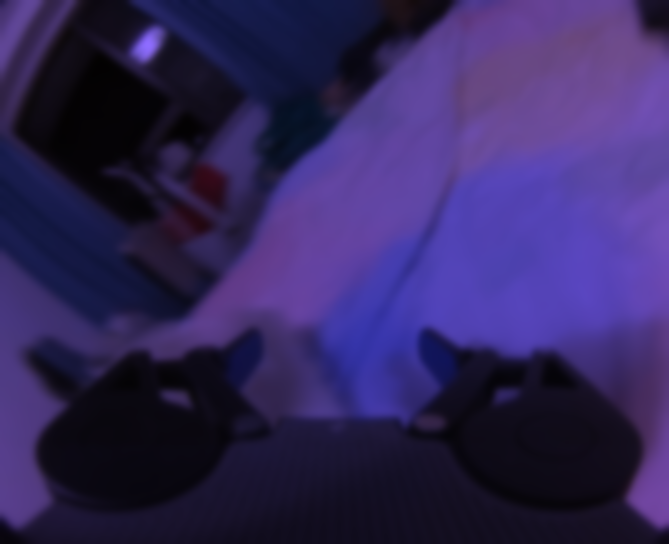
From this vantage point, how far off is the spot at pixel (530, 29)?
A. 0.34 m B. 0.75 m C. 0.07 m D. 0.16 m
A

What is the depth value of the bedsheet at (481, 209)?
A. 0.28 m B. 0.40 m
A

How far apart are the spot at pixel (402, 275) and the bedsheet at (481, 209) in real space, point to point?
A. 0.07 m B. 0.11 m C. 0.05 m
B

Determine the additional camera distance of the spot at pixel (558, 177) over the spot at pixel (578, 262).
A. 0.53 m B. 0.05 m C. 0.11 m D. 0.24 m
B

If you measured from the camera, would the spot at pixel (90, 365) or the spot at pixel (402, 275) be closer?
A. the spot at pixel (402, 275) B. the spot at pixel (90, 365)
A

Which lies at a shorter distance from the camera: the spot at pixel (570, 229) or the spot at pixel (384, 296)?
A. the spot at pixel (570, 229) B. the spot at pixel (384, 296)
A

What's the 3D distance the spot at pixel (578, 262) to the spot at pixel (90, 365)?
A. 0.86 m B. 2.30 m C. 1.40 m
B

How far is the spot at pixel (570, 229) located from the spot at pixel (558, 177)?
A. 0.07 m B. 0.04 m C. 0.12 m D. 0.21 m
A

